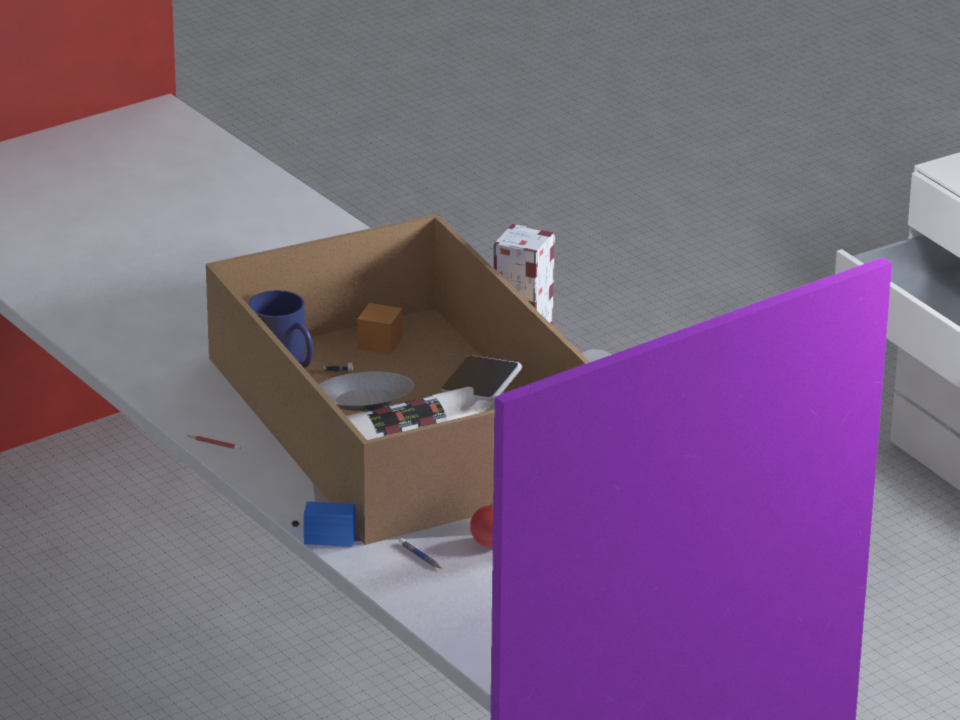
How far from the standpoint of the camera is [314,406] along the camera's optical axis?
489.8cm

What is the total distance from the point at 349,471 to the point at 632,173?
2585 mm

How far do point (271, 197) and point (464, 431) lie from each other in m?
1.10

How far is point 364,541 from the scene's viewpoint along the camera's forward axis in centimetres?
482.7

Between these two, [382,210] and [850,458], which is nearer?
[850,458]

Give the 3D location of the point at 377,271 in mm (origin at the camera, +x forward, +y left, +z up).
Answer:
(5353, 164, 142)

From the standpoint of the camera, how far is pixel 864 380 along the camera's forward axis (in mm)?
4646

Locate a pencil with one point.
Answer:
(419, 553)

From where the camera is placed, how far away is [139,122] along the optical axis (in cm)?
603.7

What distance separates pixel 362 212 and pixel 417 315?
1.72 meters

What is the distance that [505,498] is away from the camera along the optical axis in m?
4.31

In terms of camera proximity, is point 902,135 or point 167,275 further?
point 902,135

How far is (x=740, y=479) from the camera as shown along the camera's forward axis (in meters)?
4.58

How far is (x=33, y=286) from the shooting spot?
5496 mm

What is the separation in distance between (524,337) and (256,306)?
17.13 inches

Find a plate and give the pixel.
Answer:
(366, 389)

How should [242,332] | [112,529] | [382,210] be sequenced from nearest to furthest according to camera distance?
[242,332]
[112,529]
[382,210]

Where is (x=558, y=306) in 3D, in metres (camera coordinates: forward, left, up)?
(6.765, -0.159, 0.108)

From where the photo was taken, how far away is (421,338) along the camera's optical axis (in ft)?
17.56
